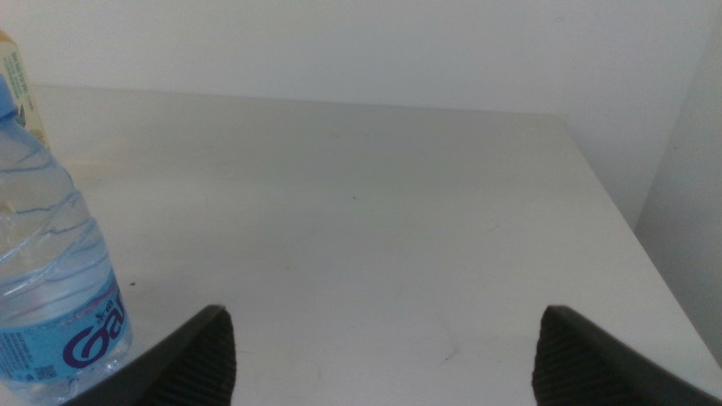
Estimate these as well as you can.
> Please estimate how far the bottle at (65,336) lies ahead of the gripper tips along its pointing axis.
9.6 centimetres
